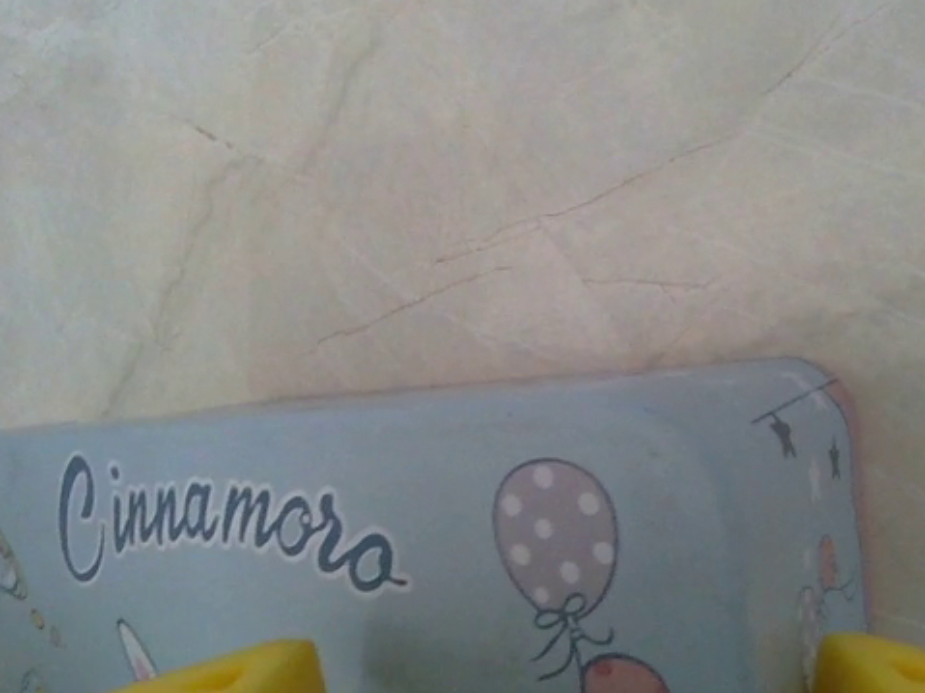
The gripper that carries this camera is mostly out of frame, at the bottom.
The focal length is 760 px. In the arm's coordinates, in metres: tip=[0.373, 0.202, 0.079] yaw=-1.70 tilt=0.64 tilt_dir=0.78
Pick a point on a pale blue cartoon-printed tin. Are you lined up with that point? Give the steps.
Pale blue cartoon-printed tin: pixel (568, 591)
Where the gripper would land, going straight down: (565, 676)
Error right in the picture: about 0.006 m
Error up in the picture: about 0.015 m
Picture right, in the arm's axes = (cos(yaw), sin(yaw)) = (cos(-1.70), sin(-1.70)) = (-0.129, -0.992)
Picture up, in the arm's axes = (-sin(yaw), cos(yaw)) = (0.992, -0.129)
Move = error right * picture right + error up * picture up = 0.006 * (-0.129, -0.992) + 0.015 * (0.992, -0.129) = (0.014, -0.008) m
New position = tip + move = (0.373, 0.202) + (0.014, -0.008) = (0.387, 0.194) m
Distance to move = sqrt(0.014^2 + (-0.008)^2) = 0.016 m
Lined up (within 0.02 m)? 0.016 < 0.02, so yes
